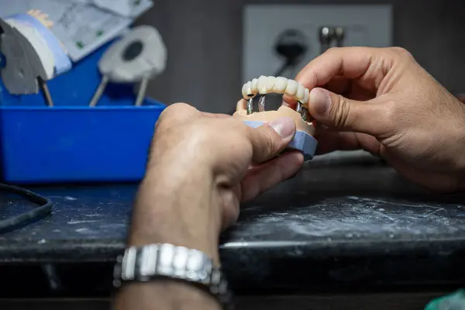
What depth would a depth sensor at the camera report for the silver wristwatch? Reply in plain English.
503 millimeters, roughly.
